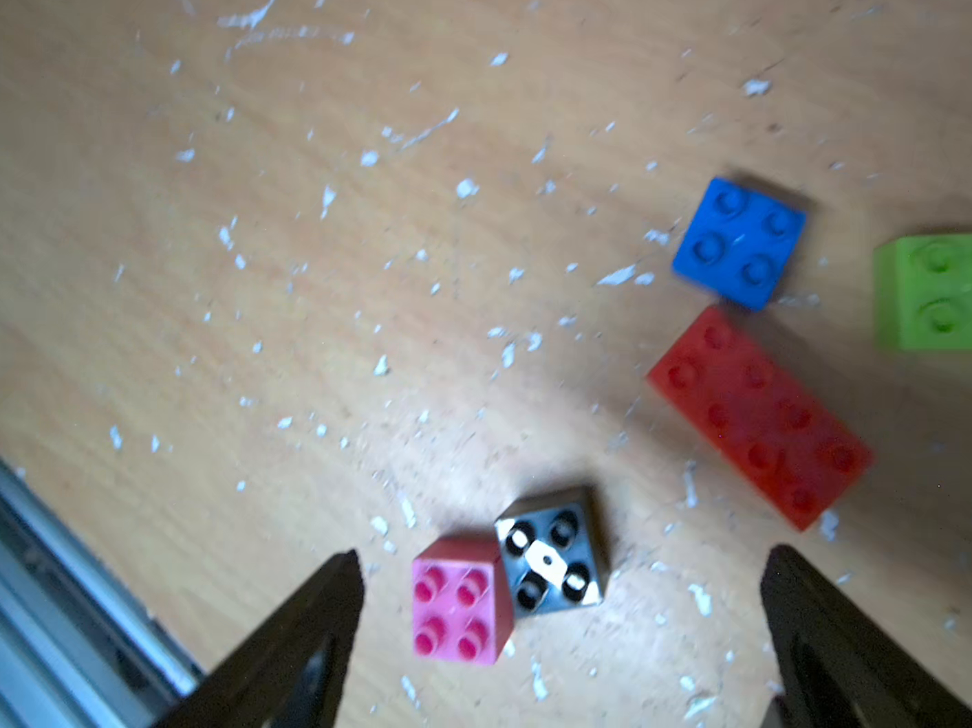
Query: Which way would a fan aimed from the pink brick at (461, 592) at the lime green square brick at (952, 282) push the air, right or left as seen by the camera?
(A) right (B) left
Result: (A)
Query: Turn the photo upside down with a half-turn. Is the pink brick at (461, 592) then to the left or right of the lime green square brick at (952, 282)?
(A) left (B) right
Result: (B)
